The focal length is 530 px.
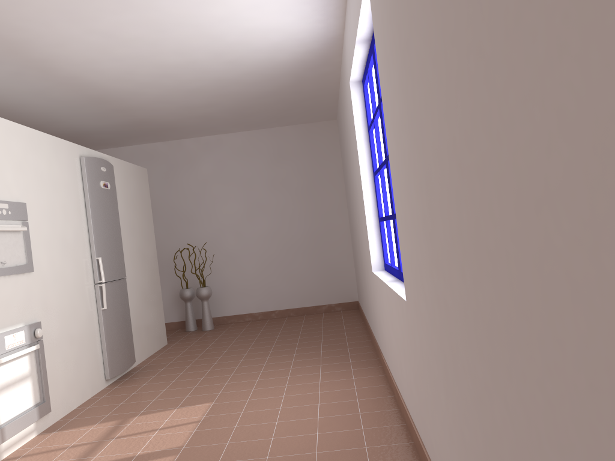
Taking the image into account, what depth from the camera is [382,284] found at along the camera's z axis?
3305 millimetres

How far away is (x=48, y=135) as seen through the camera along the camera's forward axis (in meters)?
3.91

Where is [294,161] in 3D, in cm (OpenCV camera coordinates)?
(-17, -91, 702)

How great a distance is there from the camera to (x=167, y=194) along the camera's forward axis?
23.2 feet

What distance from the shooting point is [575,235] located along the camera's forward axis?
25.7 inches

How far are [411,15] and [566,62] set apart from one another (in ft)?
3.05

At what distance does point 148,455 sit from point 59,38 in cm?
263

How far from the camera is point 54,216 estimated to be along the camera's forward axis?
152 inches

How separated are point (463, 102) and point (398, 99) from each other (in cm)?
81

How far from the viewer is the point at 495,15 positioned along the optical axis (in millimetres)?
830

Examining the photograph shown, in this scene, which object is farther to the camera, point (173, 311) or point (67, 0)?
point (173, 311)

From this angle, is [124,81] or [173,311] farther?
[173,311]

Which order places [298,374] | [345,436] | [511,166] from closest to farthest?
[511,166] → [345,436] → [298,374]

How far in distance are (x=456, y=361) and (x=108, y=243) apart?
3797mm

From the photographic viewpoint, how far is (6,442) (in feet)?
9.89

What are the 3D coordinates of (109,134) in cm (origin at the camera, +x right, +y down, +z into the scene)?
(-234, -114, 628)

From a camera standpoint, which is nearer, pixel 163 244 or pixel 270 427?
pixel 270 427

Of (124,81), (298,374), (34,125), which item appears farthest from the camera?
(34,125)

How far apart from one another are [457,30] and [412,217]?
2.88ft

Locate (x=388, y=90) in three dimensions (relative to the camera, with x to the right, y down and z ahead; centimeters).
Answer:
(31, -54, 206)

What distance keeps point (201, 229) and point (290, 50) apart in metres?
3.45

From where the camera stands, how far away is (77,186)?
14.0ft

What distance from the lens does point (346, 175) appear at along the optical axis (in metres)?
6.26
